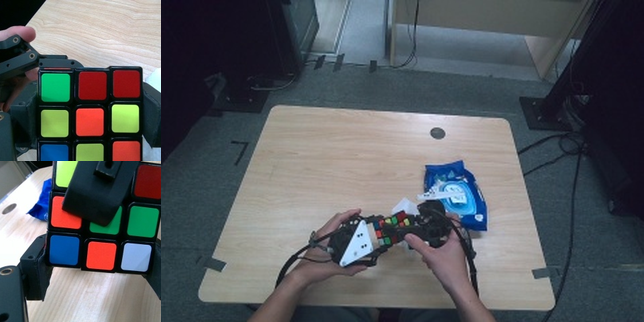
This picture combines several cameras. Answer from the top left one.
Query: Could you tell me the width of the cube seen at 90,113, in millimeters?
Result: Roughly 16mm.
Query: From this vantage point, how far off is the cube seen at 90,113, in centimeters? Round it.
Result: 8cm.
